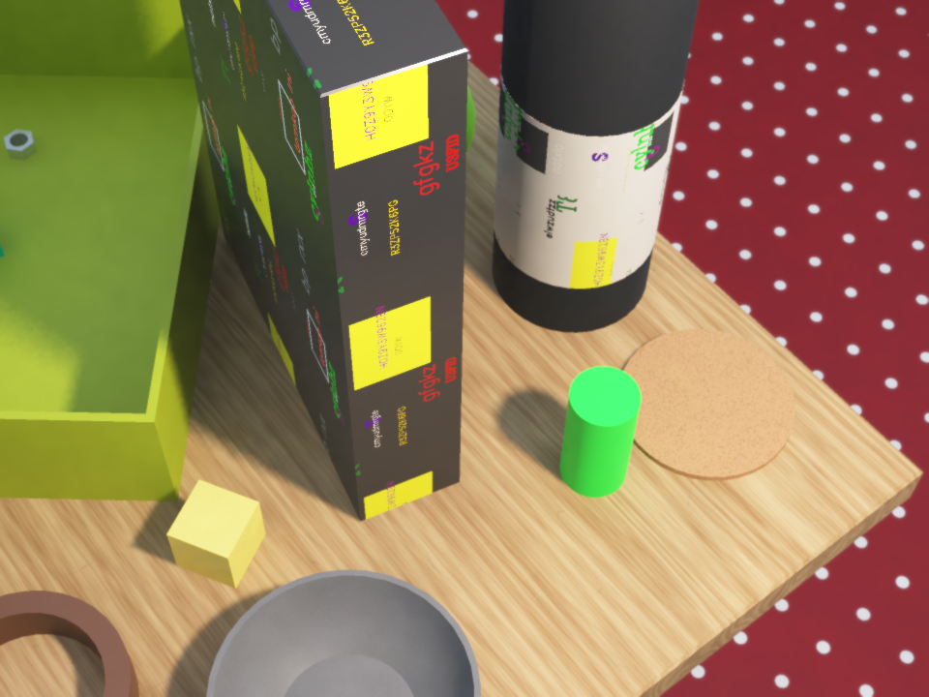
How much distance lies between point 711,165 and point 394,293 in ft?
4.012

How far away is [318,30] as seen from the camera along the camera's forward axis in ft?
1.684

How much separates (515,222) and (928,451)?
36.23 inches

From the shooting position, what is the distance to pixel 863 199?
1.735 m

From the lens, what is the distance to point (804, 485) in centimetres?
75.5

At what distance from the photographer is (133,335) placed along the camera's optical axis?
800mm

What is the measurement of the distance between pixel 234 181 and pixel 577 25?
0.201 m

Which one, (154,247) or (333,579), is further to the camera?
(154,247)

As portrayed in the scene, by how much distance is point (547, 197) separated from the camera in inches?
28.49

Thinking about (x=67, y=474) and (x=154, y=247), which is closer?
(x=67, y=474)

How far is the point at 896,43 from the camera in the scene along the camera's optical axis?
1.888 meters

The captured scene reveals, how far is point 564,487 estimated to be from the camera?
0.752m

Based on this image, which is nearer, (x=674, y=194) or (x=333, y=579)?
(x=333, y=579)

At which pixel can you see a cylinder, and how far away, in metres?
(599,431), 0.698 metres

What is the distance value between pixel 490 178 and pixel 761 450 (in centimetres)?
23.4

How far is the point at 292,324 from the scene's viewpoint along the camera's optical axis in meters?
0.721

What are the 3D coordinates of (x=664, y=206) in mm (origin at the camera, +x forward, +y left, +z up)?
(1725, -234, 166)

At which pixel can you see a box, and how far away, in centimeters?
(348, 217), 55.1 centimeters

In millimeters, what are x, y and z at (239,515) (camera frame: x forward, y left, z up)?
(704, 107, -80)
